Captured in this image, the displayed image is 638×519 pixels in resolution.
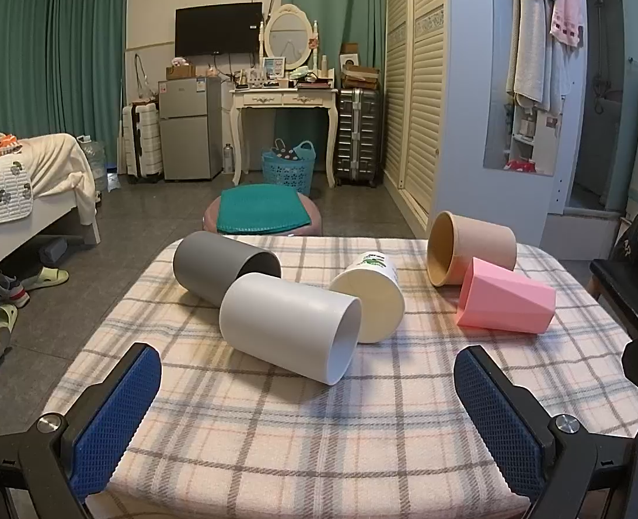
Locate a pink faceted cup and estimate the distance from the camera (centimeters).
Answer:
[504, 304], 30.9 centimeters

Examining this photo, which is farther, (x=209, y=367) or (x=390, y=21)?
(x=390, y=21)

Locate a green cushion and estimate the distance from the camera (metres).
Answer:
(260,210), 0.758 metres

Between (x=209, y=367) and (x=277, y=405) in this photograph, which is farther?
(x=209, y=367)

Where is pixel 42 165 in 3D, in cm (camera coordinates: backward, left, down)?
(-113.3, 115.2, -38.3)

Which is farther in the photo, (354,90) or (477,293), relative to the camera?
(354,90)

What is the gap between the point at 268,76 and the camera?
8.122ft

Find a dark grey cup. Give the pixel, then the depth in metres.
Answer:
[218, 266], 0.330 metres

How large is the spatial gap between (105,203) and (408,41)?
7.558ft

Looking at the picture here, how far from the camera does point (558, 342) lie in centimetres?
31.0

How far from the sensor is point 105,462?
0.216ft

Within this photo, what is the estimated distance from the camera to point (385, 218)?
2052 mm

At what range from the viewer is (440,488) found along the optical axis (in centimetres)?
18.8

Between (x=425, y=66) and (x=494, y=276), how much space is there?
163.0 cm

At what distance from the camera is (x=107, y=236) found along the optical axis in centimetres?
174.7

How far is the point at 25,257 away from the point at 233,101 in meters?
1.719

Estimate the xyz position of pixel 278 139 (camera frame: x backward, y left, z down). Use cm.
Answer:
(-268.4, 31.1, -92.9)

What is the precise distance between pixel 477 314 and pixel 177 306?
12.15 inches

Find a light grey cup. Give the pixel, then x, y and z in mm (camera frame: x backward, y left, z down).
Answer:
[287,325], at (-258, 23, 48)

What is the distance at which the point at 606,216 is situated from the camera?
1473 mm

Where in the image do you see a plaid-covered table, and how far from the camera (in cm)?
(319, 429), 23.7 cm

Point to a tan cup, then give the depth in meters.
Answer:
(470, 248), 0.363 meters

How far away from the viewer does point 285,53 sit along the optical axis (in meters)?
2.461
